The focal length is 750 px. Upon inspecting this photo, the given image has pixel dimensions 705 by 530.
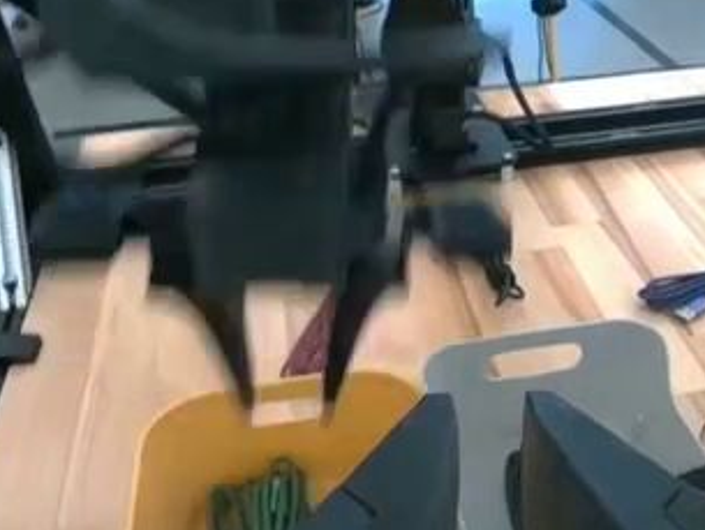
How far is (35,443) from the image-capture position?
1.624 feet

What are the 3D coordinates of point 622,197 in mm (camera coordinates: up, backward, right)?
(61, -666, 248)

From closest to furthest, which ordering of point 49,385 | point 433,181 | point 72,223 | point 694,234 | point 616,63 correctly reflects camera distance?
point 72,223
point 49,385
point 694,234
point 433,181
point 616,63

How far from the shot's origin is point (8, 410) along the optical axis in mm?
522

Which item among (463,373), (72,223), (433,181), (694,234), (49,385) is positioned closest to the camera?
(72,223)

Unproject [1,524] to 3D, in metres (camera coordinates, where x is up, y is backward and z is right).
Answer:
(-0.150, -0.445, -0.202)

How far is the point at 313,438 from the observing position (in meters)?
0.42

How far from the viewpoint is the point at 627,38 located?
9.912ft

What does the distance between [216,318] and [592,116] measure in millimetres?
565

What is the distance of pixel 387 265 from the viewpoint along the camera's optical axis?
308 mm

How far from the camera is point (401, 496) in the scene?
70 mm

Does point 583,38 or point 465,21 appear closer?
point 465,21

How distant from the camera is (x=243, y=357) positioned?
33.3 centimetres

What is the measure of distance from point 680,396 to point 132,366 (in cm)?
37.8

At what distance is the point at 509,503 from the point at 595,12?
10.859 ft

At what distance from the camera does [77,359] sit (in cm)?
55.9

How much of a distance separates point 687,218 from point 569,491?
24.30 inches

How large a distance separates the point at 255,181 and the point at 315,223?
0.02 metres

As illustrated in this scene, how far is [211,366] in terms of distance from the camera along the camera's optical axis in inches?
21.13

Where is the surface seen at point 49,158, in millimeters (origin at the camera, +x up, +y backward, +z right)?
(92, -678, -261)

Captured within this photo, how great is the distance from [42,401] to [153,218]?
10.82 inches

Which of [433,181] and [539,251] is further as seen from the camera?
[433,181]

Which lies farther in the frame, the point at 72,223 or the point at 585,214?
the point at 585,214
